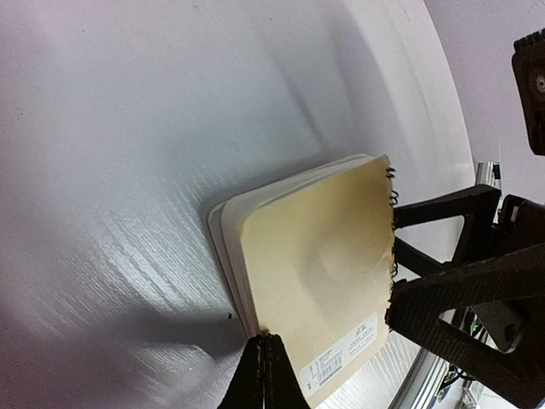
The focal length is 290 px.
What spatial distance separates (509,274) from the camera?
61 millimetres

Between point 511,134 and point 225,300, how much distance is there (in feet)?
1.427

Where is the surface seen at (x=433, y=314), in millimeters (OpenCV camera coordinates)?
(50, 34, 71)

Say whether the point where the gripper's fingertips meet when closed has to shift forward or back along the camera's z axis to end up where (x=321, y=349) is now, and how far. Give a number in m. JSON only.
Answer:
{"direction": "forward", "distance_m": 0.020}

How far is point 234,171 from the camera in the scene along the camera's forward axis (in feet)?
0.300

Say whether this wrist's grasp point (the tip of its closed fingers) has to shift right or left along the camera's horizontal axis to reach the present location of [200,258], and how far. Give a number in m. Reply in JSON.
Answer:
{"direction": "left", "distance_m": 0.019}

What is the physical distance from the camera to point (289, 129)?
0.107 m

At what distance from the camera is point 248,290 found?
3.48 inches

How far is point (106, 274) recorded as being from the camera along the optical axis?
67mm

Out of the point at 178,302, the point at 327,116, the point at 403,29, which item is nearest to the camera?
the point at 178,302

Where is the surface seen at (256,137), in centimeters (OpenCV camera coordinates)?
(-0.3, -2.1, 9.7)

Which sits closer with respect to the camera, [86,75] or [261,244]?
[86,75]

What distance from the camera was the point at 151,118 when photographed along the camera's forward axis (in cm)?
7.4

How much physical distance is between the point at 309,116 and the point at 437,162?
0.164 metres

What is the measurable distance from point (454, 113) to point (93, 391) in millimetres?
366

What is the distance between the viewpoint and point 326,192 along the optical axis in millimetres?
110

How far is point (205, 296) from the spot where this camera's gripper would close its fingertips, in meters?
0.030

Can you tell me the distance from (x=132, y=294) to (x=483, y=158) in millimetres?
465

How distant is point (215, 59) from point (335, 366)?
13.9 cm

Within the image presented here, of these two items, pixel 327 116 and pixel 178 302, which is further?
pixel 327 116

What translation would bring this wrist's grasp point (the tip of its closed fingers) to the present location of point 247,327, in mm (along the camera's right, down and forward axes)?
(-6, -9, 0)

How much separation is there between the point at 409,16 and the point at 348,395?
0.295 m

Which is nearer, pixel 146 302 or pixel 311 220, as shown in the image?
pixel 146 302

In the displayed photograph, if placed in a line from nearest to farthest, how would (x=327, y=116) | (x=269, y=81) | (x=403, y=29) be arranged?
(x=269, y=81) < (x=327, y=116) < (x=403, y=29)

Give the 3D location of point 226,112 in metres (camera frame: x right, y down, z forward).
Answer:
(-0.012, -0.028, 0.089)

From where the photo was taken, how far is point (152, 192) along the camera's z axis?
75 millimetres

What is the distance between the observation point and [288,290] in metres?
0.101
